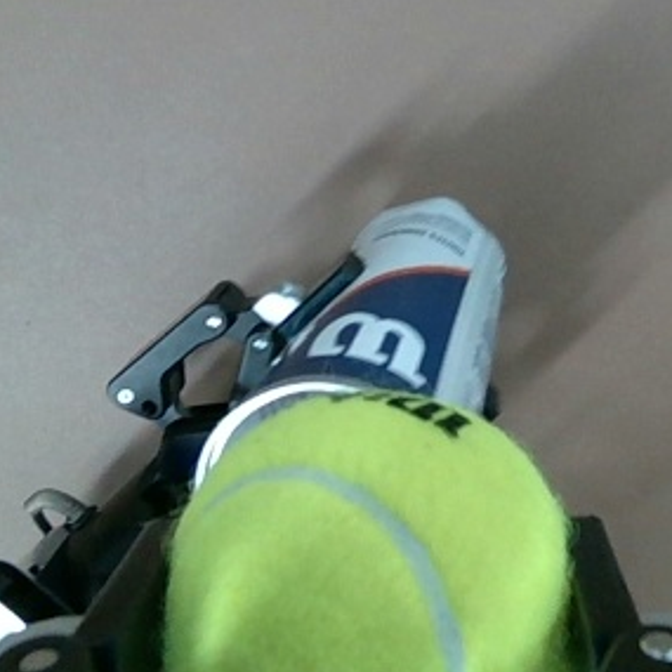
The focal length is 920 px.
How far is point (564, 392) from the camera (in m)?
0.47
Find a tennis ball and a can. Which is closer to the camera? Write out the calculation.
Tennis ball: pixel (369, 583), depth ~ 12.0 cm
Can: pixel (411, 326), depth ~ 28.5 cm
Comparison: 12.0 < 28.5
Closer: tennis ball
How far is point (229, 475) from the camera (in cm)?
13.6
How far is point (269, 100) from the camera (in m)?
0.44
